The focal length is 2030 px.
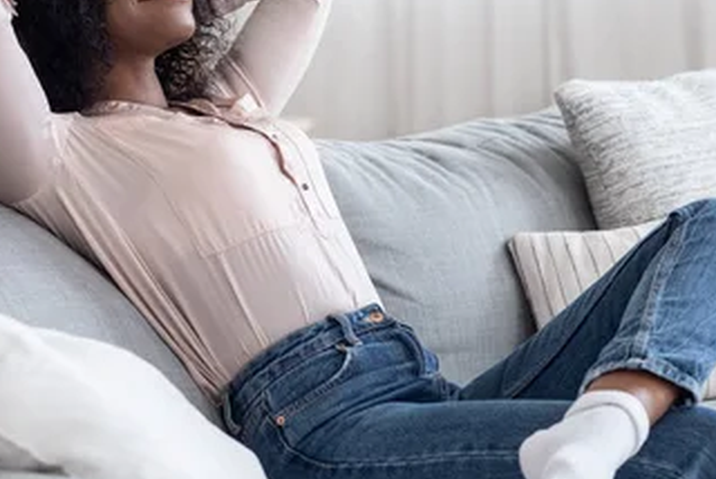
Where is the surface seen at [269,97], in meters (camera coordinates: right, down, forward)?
(-0.12, -0.19, 2.64)

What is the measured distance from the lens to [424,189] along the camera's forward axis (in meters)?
2.73

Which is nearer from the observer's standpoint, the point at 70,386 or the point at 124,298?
the point at 70,386

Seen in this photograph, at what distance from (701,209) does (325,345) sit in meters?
0.44

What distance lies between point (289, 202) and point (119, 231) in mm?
207

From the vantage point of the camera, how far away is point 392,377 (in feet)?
7.28

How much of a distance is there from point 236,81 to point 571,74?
5.97ft

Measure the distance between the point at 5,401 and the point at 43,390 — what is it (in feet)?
0.11

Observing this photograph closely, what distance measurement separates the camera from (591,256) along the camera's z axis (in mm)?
2750

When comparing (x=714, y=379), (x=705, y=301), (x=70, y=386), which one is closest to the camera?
(x=70, y=386)

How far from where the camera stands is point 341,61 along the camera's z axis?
15.1 ft

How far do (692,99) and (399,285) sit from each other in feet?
2.21

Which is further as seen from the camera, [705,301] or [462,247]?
[462,247]

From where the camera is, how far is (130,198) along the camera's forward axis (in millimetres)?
2228

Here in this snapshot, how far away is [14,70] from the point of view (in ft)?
7.17

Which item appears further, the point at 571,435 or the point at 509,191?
the point at 509,191

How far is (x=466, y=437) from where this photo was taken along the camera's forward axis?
205cm

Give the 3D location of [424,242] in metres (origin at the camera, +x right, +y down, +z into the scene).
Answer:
(0.09, 0.00, 2.66)

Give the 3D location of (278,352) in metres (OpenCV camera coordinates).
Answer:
(-0.08, 0.12, 2.18)

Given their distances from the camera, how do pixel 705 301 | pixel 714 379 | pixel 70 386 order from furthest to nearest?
1. pixel 714 379
2. pixel 705 301
3. pixel 70 386

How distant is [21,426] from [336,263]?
0.64 metres

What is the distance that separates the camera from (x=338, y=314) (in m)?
2.24

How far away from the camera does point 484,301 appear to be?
2.71 meters
